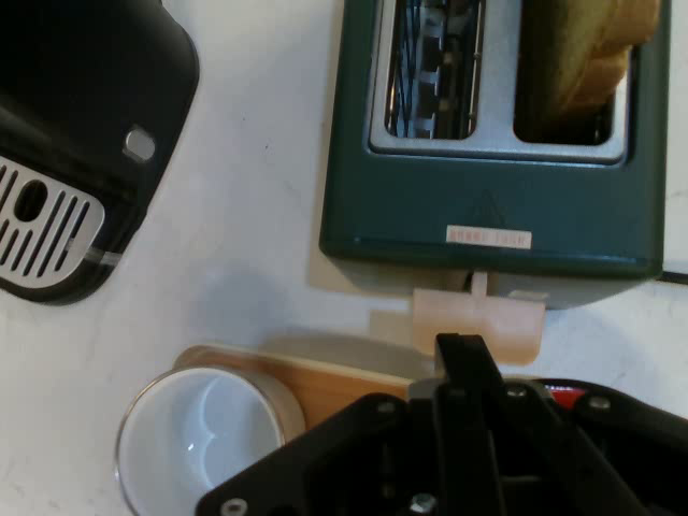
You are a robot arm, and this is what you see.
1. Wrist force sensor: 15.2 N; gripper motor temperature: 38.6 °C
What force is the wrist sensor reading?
The wrist force sensor reads 15.2 N.
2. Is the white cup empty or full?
The white cup looks empty.
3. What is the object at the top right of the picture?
A toaster
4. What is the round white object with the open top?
A cup
5. Distance of the mug at (199, 435) from the lens?
Approximately 403 mm
